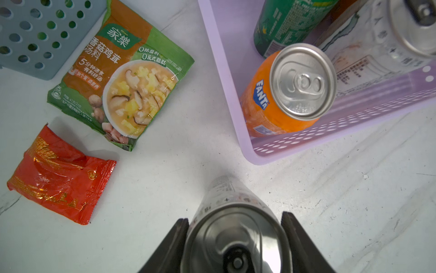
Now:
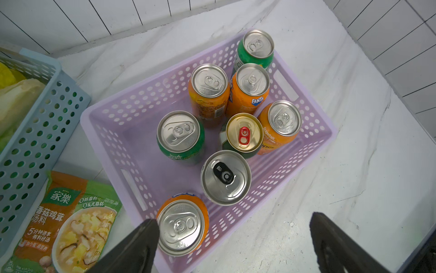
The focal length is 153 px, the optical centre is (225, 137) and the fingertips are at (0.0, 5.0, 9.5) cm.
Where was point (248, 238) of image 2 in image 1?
[313, 171]
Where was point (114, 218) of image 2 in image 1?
[174, 86]
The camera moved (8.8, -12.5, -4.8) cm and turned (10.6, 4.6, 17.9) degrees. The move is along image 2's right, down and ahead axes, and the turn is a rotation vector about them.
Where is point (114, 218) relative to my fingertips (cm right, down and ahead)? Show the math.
In image 1: (174, 86)
Lens distortion: small, but non-square pixels can throw off triangulation
Depth by eye ≈ 25.0 cm
Right of the camera ≈ -18.2 cm
Down from the camera ≈ 12.5 cm
Offset = (right, down, depth) − fingertips = (-18.2, 12.5, 25.0) − (0.0, 5.0, 9.5) = (-18.2, 7.5, 15.5) cm
If I closed now, would that point be between the fingertips? no
